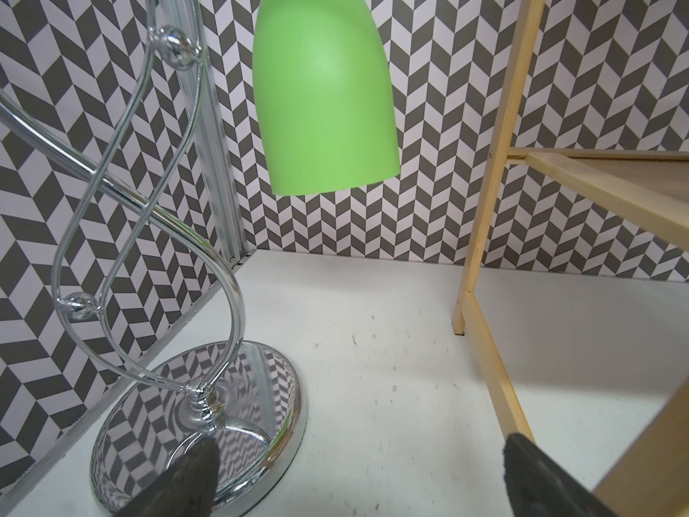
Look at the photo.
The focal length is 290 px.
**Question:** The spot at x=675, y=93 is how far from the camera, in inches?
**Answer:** roughly 14.4 in

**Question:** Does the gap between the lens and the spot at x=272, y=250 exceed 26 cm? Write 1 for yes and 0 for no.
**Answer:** 1

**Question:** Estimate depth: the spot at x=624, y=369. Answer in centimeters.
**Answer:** roughly 27.7 cm

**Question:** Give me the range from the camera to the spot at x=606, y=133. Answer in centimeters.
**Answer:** roughly 39.6 cm

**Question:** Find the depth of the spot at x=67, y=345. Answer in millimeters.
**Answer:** roughly 272 mm

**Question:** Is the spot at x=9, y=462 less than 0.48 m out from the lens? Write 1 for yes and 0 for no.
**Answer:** 1

